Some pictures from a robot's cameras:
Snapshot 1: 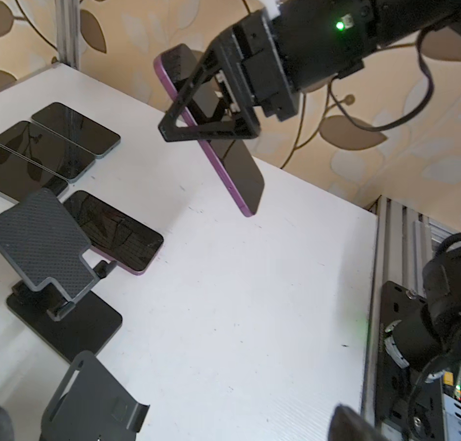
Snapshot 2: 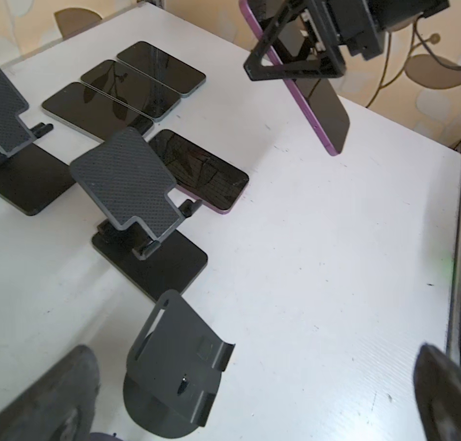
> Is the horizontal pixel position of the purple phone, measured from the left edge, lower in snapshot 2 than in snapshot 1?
no
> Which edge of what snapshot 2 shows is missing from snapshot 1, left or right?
left
